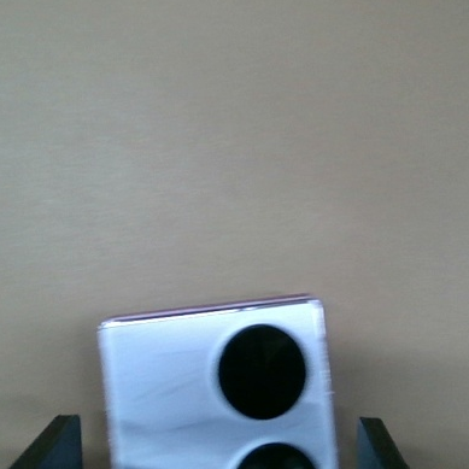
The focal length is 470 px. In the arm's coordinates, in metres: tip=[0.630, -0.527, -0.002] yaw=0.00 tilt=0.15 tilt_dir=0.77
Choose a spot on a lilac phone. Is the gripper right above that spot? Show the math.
Lilac phone: pixel (222, 421)
Spot straight below the gripper: (220, 427)
Offset right in the picture ~ 0.001 m
Offset up in the picture ~ 0.006 m
Picture right, in the arm's axes = (cos(yaw), sin(yaw)) = (cos(0.00), sin(0.00)) = (1.000, 0.000)
Picture up, in the arm's axes = (-sin(yaw), cos(yaw)) = (0.000, 1.000)
Move = offset right * picture right + offset up * picture up = 0.001 * (1.000, 0.000) + 0.006 * (0.000, 1.000) = (0.001, 0.006) m
Goal = tip + move = (0.630, -0.527) + (0.001, 0.006) = (0.631, -0.521) m
Length of the move = sqrt(0.001**2 + 0.006**2) = 0.006 m
Lined up (within 0.02 m)? 0.006 < 0.02, so yes
